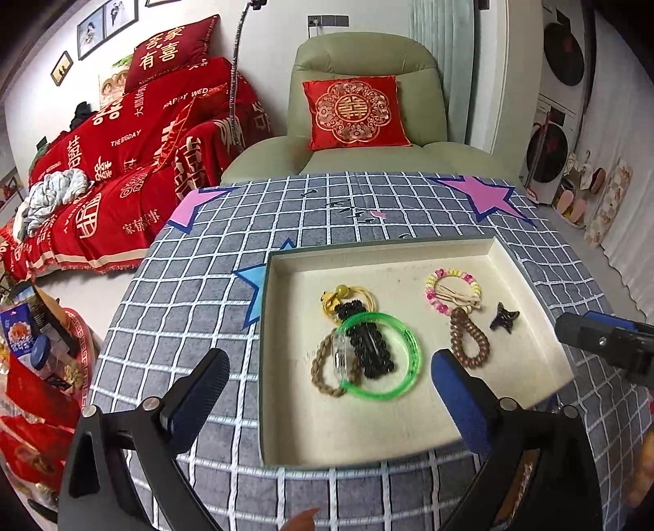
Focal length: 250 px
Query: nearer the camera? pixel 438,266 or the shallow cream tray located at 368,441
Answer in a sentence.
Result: The nearer one is the shallow cream tray located at 368,441.
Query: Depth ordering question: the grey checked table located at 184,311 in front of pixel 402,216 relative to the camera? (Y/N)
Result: Y
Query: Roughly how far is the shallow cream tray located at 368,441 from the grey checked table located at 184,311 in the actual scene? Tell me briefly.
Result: ~23.7 centimeters
